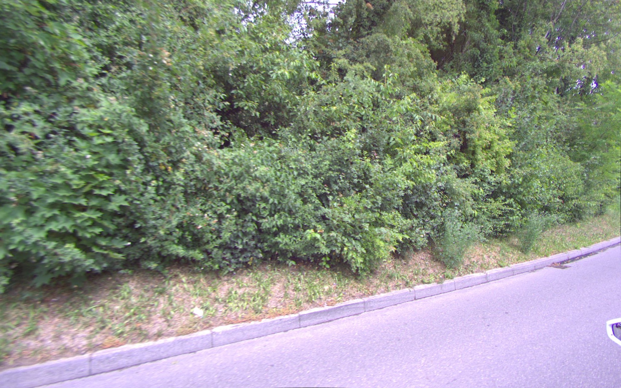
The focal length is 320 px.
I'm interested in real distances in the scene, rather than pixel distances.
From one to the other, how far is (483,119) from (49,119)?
7.40 meters

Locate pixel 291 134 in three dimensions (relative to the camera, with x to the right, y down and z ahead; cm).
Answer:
(-34, -92, 500)

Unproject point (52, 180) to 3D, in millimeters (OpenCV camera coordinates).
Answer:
(-2188, -131, 2674)

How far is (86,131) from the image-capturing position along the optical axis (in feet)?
9.69

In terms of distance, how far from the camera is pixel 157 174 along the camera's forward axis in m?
3.56

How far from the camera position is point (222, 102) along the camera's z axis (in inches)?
155

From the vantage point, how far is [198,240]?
379 centimetres

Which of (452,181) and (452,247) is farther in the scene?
(452,181)

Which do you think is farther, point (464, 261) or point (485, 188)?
point (485, 188)

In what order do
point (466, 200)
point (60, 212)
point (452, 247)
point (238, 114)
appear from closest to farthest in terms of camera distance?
point (60, 212)
point (238, 114)
point (452, 247)
point (466, 200)

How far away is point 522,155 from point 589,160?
207 inches

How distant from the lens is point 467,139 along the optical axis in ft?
21.9

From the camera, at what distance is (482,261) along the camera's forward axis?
20.3 ft

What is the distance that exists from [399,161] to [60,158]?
166 inches

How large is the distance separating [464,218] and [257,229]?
4.79 metres

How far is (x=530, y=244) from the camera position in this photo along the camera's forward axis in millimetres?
7879

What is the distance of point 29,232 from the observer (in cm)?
260

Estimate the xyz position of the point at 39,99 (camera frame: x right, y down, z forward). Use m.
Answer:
(-2.60, -0.88, 3.02)

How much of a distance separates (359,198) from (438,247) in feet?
6.45

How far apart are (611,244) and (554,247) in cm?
365

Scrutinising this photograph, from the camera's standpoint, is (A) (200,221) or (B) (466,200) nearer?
(A) (200,221)

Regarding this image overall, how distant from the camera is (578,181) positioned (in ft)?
34.0

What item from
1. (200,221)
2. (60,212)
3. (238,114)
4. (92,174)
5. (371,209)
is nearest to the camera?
(60,212)
